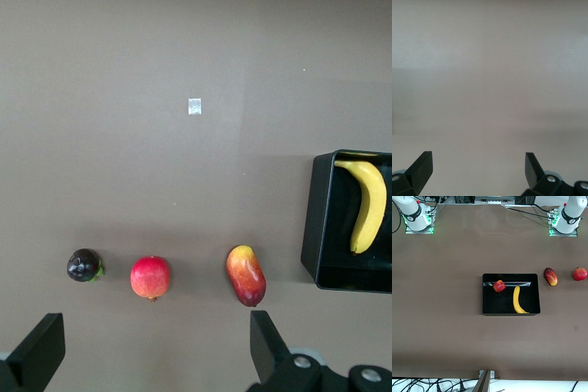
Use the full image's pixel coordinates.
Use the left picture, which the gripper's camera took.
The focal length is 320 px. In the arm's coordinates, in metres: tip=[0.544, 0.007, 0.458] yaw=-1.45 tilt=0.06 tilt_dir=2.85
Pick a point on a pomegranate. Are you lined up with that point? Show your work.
Pomegranate: at (150, 279)
Spot straight below the gripper: (179, 197)
Error right in the picture ≈ -0.055 m
Error up in the picture ≈ -0.141 m
Picture right, in the arm's axes = (cos(yaw), sin(yaw)) = (cos(-1.45), sin(-1.45)) = (0.121, -0.993)
Picture up, in the arm's axes = (-sin(yaw), cos(yaw)) = (0.993, 0.121)
Move = error right × picture right + error up × picture up = -0.055 × (0.121, -0.993) + (-0.141) × (0.993, 0.121) = (-0.147, 0.038) m
New position = tip + move = (0.544, 0.007) + (-0.147, 0.038) = (0.397, 0.045) m
Distance to move = √((-0.147)² + 0.038²) = 0.152 m
Lined up (within 0.02 m)? 0.152 ≥ 0.02, so no
